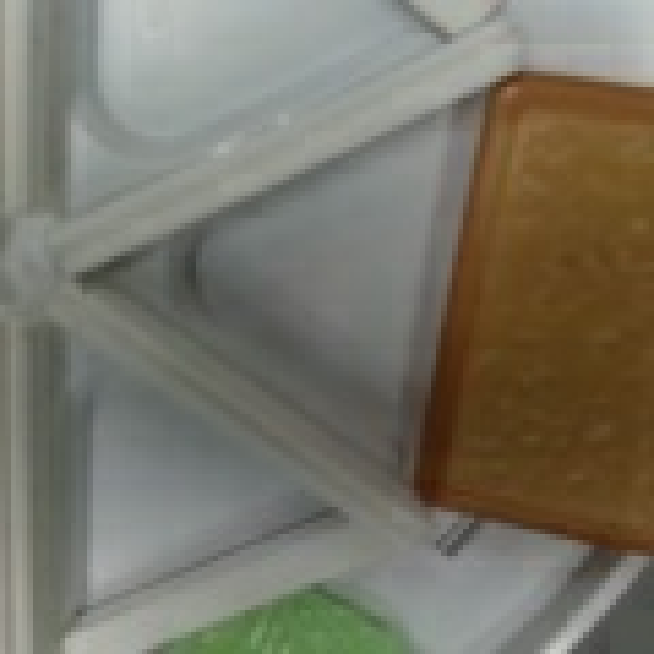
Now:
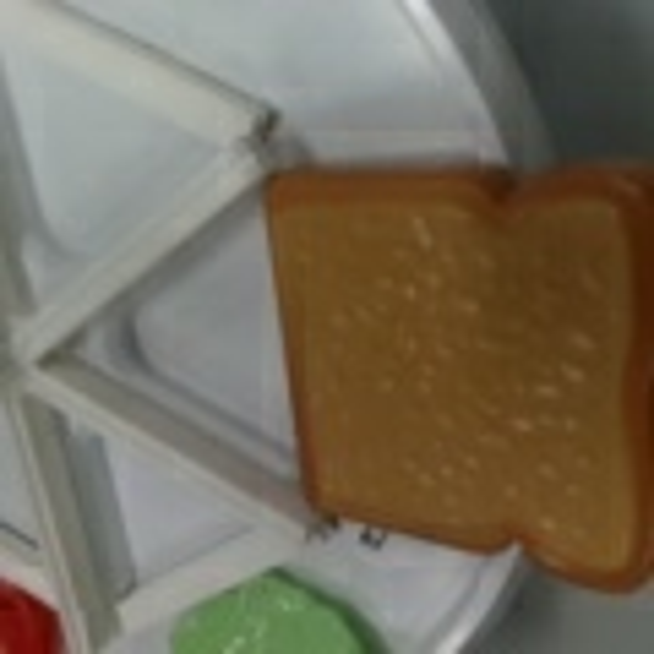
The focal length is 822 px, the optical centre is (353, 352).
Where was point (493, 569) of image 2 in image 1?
[614, 577]
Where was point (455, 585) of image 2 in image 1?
[541, 597]
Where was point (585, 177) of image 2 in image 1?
out of view
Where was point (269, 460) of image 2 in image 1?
[373, 441]
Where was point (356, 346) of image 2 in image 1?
[564, 306]
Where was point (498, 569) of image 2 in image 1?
[621, 576]
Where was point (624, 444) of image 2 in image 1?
out of view
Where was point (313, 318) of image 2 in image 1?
[511, 268]
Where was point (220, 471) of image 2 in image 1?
[324, 450]
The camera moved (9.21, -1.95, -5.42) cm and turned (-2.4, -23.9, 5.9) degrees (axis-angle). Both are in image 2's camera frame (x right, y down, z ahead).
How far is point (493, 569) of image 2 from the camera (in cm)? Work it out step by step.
Same point in image 1: (614, 577)
Lens distortion: small
With the camera's turn undone = (614, 577) rotated by (2.4, 23.9, -5.9) degrees = (1103, 541)
Parallax in x = 1103 - 493 = 610 px
Pixels from centre = 1103 - 353 = 750 px
Depth = (focal length * move right - pixels from centre * move ahead) / parallax = (822 * 9.21 - 750 * (-5.42)) / 610 = (7570.62 - (-4065)) / 610 = 11635.62 / 610 = 19.1 cm
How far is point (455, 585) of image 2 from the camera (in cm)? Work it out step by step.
Same point in image 1: (541, 597)
Lens distortion: small
With the camera's turn undone = (541, 597) rotated by (2.4, 23.9, -5.9) degrees = (992, 565)
Parallax in x = 992 - 455 = 537 px
Pixels from centre = 992 - 353 = 639 px
Depth = (focal length * move right - pixels from centre * move ahead) / parallax = (822 * 9.21 - 639 * (-5.42)) / 537 = (7570.62 - (-3463.38)) / 537 = 11034 / 537 = 20.5 cm
